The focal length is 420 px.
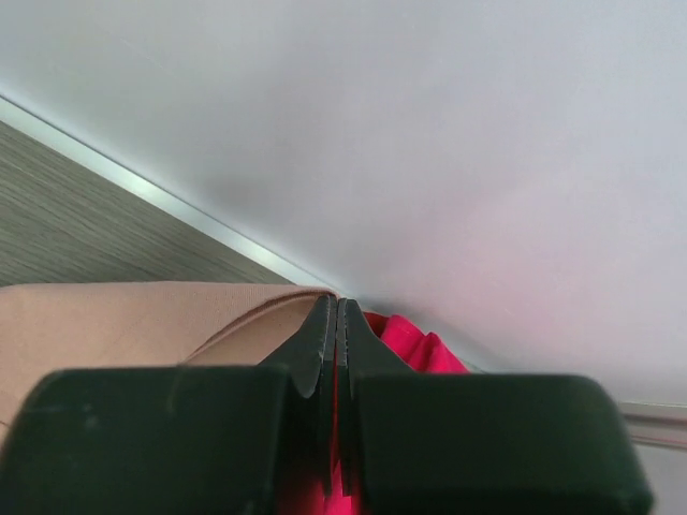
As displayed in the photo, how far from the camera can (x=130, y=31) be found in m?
0.173

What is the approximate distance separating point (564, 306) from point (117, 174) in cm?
29.4

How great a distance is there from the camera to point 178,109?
20.7 cm

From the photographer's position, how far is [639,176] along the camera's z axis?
0.158m

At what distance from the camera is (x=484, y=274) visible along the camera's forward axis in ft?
0.837

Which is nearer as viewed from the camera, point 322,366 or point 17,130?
point 322,366

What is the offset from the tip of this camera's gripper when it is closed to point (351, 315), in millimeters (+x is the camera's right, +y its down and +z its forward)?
(5, -1, -30)

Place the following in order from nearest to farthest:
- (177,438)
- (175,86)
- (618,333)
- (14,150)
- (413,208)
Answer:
(177,438), (175,86), (413,208), (14,150), (618,333)

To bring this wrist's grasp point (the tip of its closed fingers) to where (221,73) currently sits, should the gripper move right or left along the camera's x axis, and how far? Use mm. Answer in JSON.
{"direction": "left", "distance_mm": 50}

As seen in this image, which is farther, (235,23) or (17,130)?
(17,130)

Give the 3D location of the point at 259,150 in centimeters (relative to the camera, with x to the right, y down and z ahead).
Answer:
(-4.4, -5.5, 21.7)

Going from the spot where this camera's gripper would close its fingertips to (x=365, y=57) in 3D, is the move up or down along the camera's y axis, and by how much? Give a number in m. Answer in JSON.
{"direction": "up", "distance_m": 0.090}

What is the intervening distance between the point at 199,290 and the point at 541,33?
146 mm

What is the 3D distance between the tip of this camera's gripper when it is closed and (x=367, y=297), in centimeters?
19.2

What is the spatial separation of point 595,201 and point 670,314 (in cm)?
10.9

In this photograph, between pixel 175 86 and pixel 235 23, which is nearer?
pixel 235 23

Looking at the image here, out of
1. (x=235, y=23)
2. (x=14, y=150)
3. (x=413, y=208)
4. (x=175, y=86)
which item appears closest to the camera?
(x=235, y=23)

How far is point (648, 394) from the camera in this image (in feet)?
1.119

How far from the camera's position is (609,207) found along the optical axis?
176mm

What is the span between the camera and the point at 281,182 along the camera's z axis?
0.236m

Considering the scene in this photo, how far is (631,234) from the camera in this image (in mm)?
186

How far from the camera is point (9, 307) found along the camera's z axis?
0.664ft

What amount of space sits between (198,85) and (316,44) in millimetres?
67

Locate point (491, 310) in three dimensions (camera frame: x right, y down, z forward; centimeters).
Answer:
(10.3, 3.8, 29.7)

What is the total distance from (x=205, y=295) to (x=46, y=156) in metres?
0.170

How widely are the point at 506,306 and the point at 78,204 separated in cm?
27.9

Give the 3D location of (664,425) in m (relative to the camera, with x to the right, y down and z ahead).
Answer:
(0.269, 0.142, 0.350)
